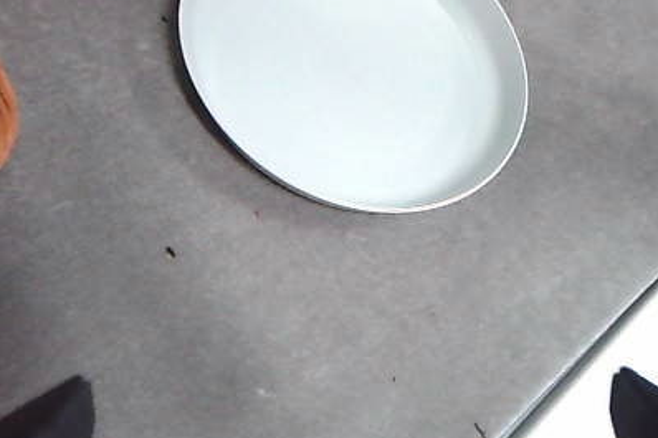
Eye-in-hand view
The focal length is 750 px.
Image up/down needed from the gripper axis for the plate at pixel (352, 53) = up
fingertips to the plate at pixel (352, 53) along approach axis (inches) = 12
